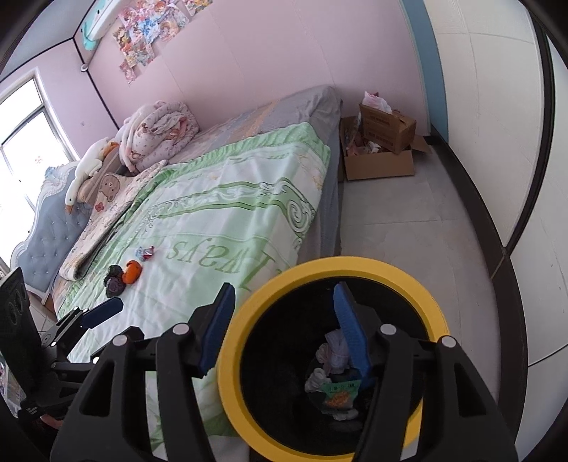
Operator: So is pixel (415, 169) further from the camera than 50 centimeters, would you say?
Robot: yep
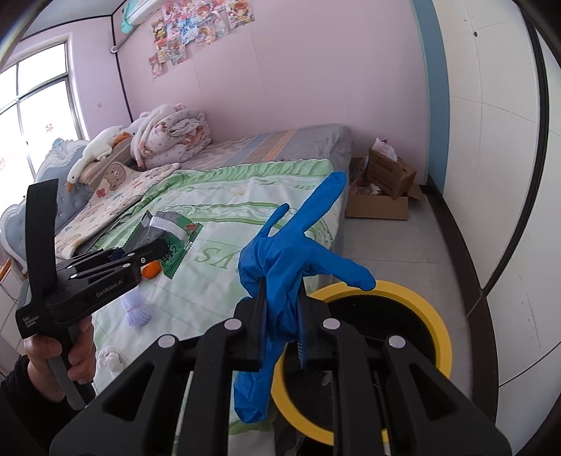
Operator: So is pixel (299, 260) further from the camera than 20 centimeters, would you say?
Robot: nope
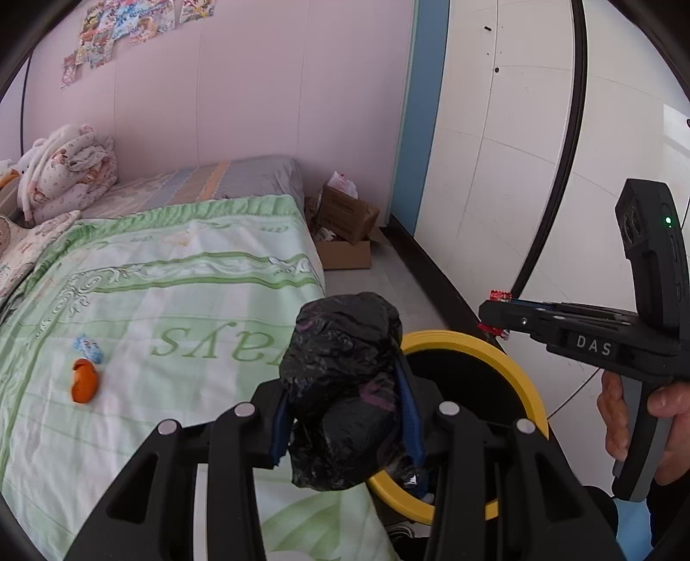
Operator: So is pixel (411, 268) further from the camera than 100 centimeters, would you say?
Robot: yep
